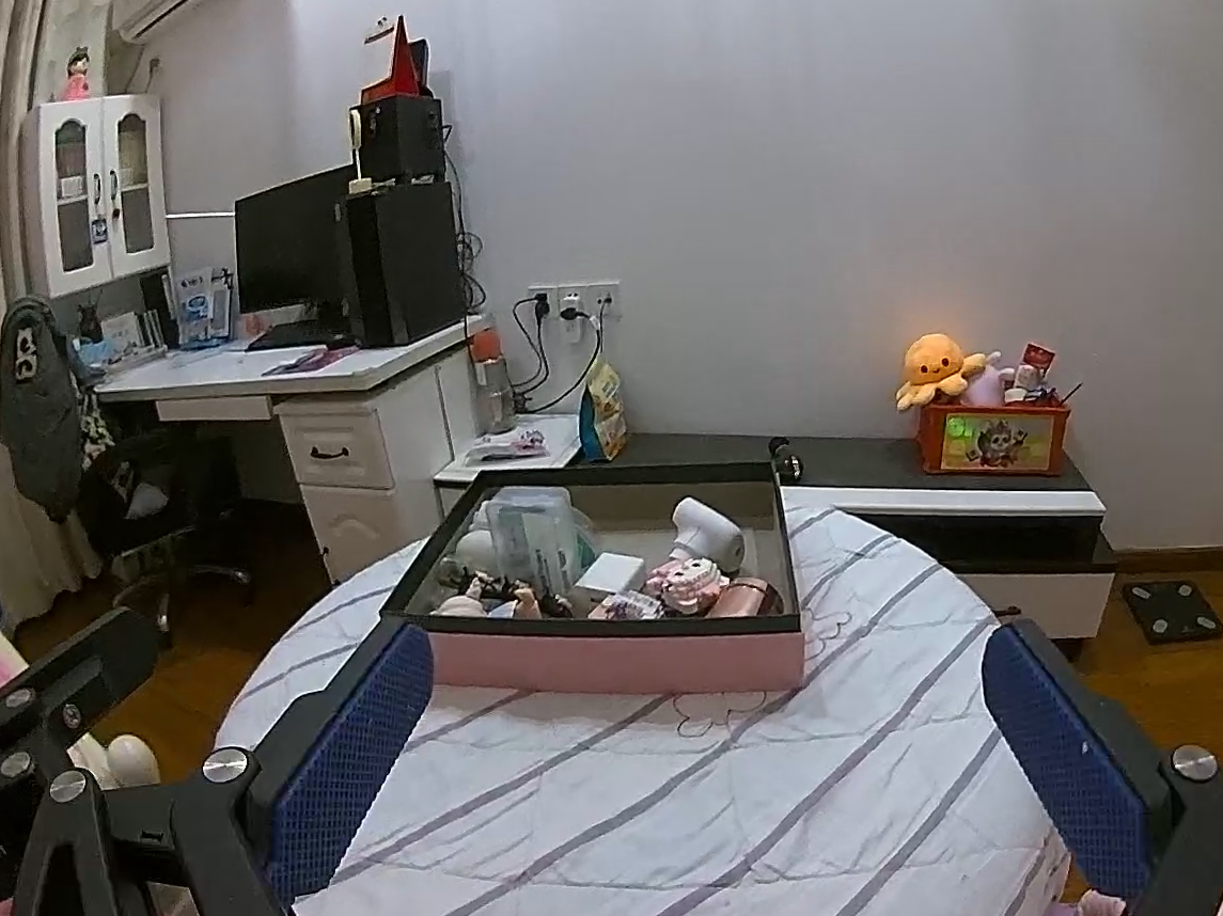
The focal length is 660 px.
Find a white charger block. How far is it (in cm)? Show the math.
Location: (617, 572)
Endpoints: (571, 597), (641, 559)
Size in pixels = √((641 - 571)² + (597 - 559)²) = 80 px
Actual size ≈ 6.1 cm
Distance from the camera = focal length · actual size / size in pixels = 660 · 6.1 / 80 = 50.3 cm
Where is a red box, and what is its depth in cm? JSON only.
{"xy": [956, 437], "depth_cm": 133.8}
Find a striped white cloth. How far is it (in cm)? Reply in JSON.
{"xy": [576, 895], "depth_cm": 25.6}
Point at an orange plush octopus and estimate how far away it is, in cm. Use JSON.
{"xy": [938, 365], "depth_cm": 133.1}
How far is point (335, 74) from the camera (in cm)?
147.5
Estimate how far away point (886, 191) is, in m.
1.378
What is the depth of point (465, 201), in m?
1.555
